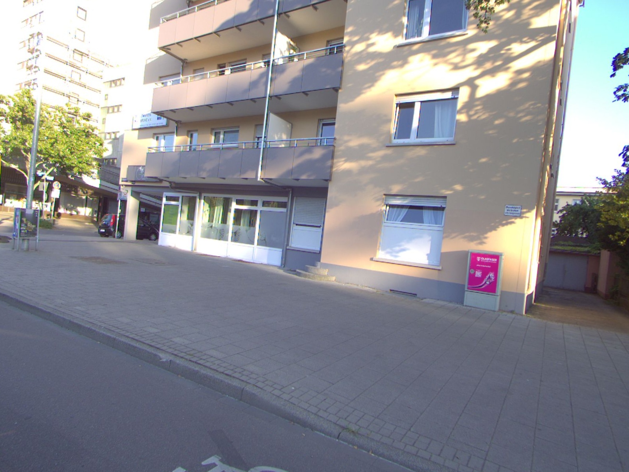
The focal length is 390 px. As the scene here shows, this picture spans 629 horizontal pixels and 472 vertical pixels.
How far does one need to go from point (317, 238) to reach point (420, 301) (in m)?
5.34

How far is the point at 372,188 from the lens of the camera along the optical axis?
11415mm

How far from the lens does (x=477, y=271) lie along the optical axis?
9441mm

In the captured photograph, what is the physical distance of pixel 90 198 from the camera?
47782 millimetres

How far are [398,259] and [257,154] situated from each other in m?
6.12

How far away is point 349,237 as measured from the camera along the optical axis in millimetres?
11742

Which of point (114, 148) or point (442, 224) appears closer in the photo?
point (442, 224)

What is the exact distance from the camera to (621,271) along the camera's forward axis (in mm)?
19148

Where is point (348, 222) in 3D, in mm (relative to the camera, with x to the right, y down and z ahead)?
(1032, -384, 11780)

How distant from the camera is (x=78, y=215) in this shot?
47026mm

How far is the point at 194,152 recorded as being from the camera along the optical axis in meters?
15.4

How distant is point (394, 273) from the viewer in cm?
1092

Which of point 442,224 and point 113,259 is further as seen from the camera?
point 113,259

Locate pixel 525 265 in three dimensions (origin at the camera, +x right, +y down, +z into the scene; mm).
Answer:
(4946, 672, 9259)

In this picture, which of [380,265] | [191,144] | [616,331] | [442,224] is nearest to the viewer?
[616,331]

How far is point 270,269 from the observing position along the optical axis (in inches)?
531

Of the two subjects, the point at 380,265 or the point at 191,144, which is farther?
the point at 191,144

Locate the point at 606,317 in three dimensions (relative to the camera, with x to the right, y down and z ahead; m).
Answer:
(8.21, 2.21, 11.17)

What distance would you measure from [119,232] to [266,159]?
15.0m

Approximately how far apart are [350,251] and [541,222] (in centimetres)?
497

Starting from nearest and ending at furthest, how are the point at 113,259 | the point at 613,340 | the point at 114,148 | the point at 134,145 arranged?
the point at 613,340 < the point at 113,259 < the point at 134,145 < the point at 114,148

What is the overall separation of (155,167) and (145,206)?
1249 inches

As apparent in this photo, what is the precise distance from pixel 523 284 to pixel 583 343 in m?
2.32
